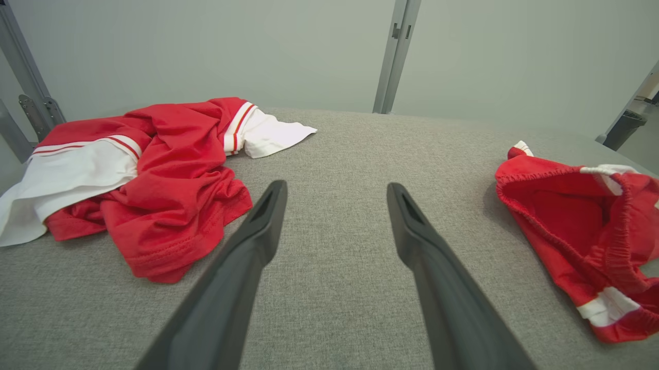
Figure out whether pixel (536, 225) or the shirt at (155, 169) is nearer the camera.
shirt at (155, 169)
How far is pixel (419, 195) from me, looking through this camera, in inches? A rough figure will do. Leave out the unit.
11
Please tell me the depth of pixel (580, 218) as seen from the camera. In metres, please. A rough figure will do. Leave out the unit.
0.25
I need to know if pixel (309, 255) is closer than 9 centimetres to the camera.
no
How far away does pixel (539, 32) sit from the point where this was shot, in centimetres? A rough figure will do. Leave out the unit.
70
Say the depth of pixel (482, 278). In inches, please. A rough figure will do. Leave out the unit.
8
